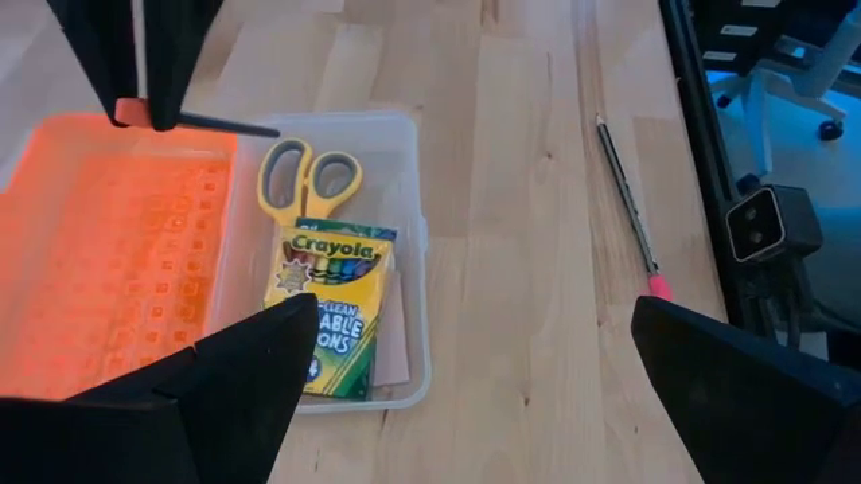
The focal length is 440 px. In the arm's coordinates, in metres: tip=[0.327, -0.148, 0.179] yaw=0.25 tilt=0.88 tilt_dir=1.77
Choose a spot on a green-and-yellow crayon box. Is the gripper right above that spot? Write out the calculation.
Green-and-yellow crayon box: at (338, 309)
Going straight down, the gripper lands at: (431, 428)
Error right in the image ~ -0.058 m
Error up in the image ~ 0.058 m
Image right, in the arm's axes = (cos(yaw), sin(yaw)) = (cos(0.25), sin(0.25)) = (0.969, 0.247)
Image up, in the arm's axes = (-sin(yaw), cos(yaw)) = (-0.247, 0.969)
Move = error right * image right + error up * image up = -0.058 * (0.969, 0.247) + 0.058 * (-0.247, 0.969) = (-0.071, 0.042) m
Goal = tip + move = (0.327, -0.148) + (-0.071, 0.042) = (0.256, -0.106) m
Length of the move = sqrt((-0.071)**2 + 0.042**2) = 0.082 m
Lined up (within 0.02 m)? 0.082 >= 0.02, so no
